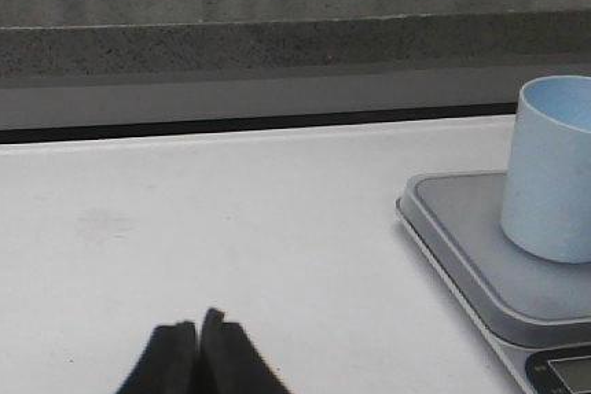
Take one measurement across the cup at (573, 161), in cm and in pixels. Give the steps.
Real span ≈ 10.3 cm
Edge pixels: (561, 262), (584, 78)
Apparent span = √((584 - 561)² + (262 - 78)²) = 185 px
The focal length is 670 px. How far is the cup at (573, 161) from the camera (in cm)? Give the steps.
Distance from the camera = focal length × real span / apparent span = 670 × 10.3 / 185 = 37.3 cm
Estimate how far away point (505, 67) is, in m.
0.597
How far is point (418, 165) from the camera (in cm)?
53.5
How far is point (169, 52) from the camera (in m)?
0.528
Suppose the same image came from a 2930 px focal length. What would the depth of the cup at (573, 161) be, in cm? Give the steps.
Distance from the camera = focal length × real span / apparent span = 2930 × 10.3 / 185 = 163.1 cm
